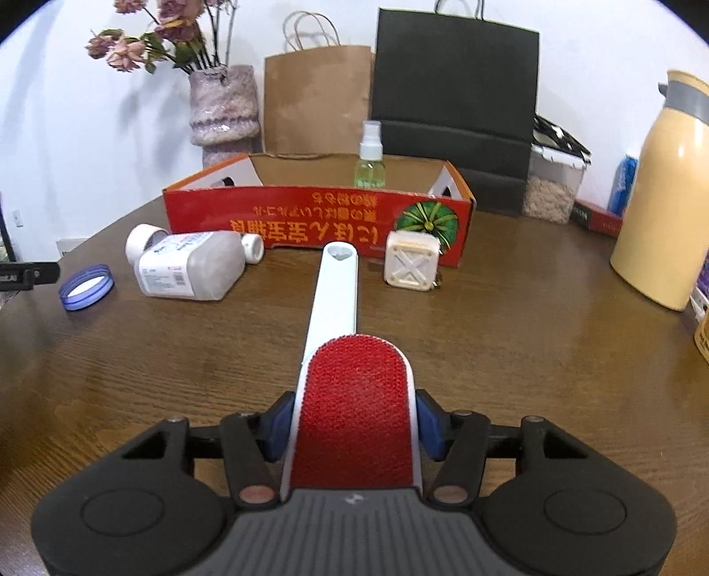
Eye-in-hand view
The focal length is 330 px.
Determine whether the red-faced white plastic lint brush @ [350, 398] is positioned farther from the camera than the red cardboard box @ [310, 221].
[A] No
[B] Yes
A
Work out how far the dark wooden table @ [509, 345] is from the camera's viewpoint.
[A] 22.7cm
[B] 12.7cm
A
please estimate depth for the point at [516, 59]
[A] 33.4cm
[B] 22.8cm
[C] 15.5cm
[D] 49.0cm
A
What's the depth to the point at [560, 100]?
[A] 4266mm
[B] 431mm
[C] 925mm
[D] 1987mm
B
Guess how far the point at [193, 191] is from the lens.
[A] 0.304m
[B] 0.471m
A
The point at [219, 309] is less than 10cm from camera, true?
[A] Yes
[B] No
B
